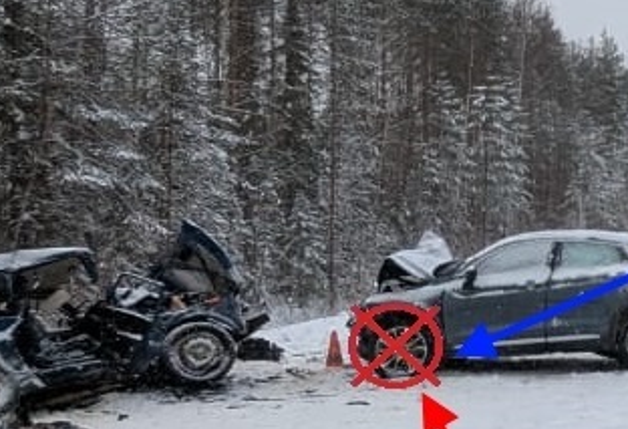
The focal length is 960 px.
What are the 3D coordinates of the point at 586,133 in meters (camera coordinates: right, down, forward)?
(17.80, -5.33, 61.82)

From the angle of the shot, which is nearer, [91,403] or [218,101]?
[91,403]

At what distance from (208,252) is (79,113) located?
1002cm

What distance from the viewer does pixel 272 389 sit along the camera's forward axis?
36.6 ft

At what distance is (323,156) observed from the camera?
115ft

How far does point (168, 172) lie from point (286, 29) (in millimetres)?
13228

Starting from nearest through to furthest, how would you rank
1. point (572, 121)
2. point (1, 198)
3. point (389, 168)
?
point (1, 198) → point (389, 168) → point (572, 121)

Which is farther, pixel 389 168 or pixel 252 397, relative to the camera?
pixel 389 168

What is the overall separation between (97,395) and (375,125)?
1277 inches

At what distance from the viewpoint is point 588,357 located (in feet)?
41.1

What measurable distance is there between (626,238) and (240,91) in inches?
869

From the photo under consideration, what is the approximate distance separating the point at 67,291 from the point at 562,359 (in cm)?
621

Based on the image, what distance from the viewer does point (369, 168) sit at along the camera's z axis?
3842 cm

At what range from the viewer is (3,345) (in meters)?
10.3

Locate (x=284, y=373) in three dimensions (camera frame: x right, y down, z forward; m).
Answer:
(-0.37, 2.02, 12.21)

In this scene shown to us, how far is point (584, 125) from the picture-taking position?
62.9 meters

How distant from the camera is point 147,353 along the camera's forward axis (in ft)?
36.0

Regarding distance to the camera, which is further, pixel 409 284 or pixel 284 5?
pixel 284 5

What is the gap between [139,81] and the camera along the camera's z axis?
2558 cm

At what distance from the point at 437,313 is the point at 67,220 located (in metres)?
10.7

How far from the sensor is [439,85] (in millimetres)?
45469

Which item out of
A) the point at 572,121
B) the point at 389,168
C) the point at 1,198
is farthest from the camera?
the point at 572,121

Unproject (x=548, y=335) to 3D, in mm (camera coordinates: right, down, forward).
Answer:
(2844, 1455, 11340)
